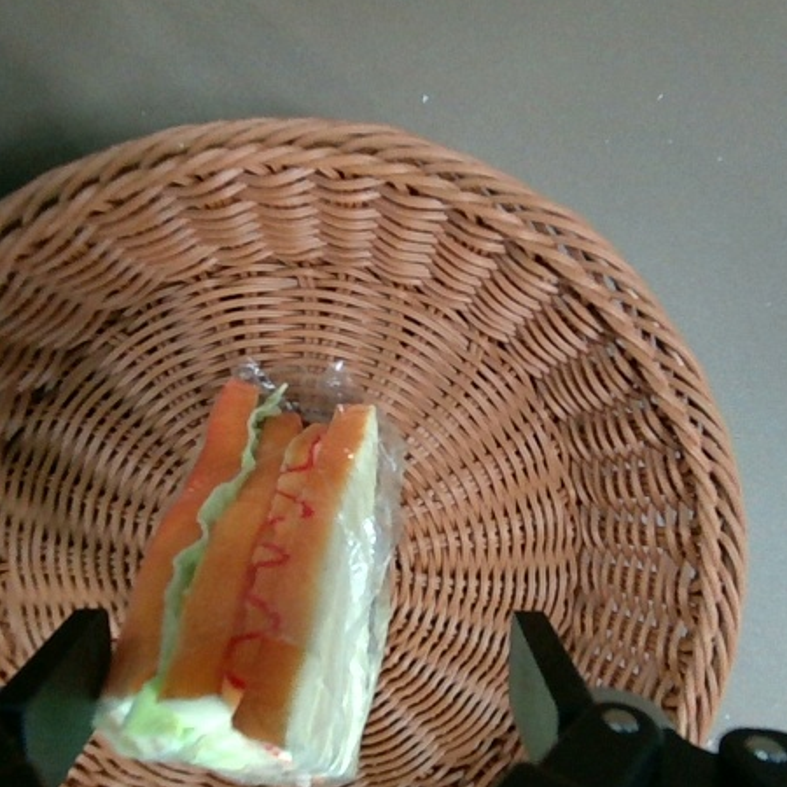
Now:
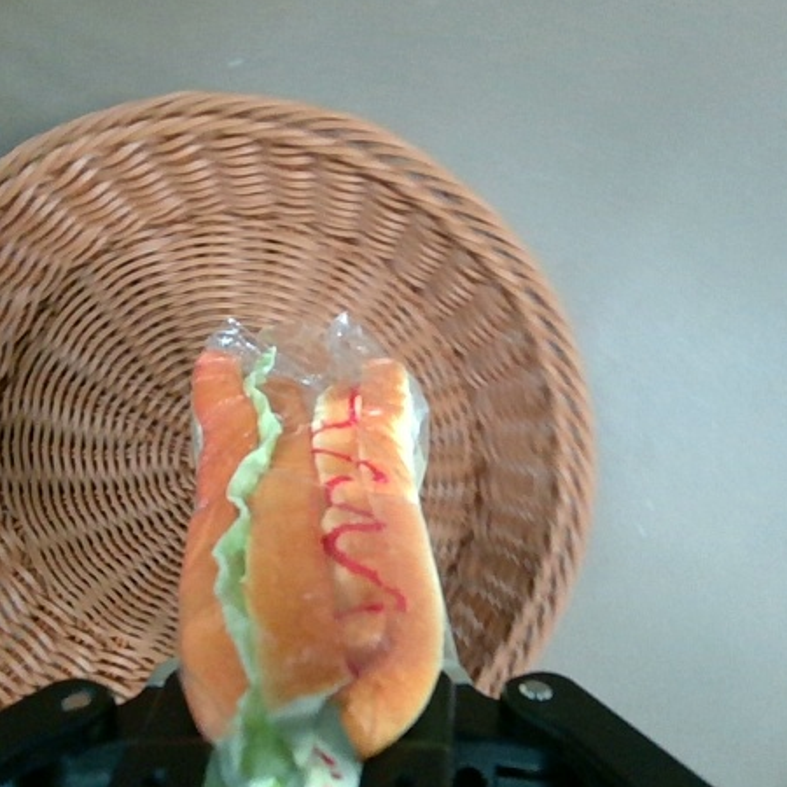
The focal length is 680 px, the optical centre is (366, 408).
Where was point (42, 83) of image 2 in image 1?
[193, 52]
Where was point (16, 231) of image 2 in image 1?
[120, 230]
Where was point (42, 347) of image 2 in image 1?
[99, 366]
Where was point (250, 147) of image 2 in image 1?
[441, 214]
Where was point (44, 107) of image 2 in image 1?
[186, 81]
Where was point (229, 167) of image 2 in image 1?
[403, 226]
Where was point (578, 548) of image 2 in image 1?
hidden
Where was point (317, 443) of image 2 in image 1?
moved
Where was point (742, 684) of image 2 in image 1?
out of view
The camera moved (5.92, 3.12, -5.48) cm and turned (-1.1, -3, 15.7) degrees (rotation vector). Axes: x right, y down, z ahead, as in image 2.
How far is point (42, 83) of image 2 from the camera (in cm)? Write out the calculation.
Match in image 1: (193, 52)
Lens distortion: small
Without the rotation = (193, 52) rotated by (1.1, 3, -15.7) degrees = (138, 96)
Parallax in x = 138 - 42 = 96 px
Pixels from centre = 138 - 366 = -228 px
Depth = (focal length * move right - pixels from centre * move ahead) / parallax = (680 * 5.92 - (-228) * (-5.48)) / 96 = (4025.6 - 1249.44) / 96 = 2776.16 / 96 = 28.9 cm
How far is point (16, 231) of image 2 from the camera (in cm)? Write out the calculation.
Match in image 1: (120, 230)
Lens distortion: small
Without the rotation = (120, 230) rotated by (1.1, 3, -15.7) degrees = (118, 287)
Parallax in x = 118 - 16 = 102 px
Pixels from centre = 118 - 366 = -248 px
Depth = (focal length * move right - pixels from centre * move ahead) / parallax = (680 * 5.92 - (-248) * (-5.48)) / 102 = (4025.6 - 1359.04) / 102 = 2666.56 / 102 = 26.1 cm
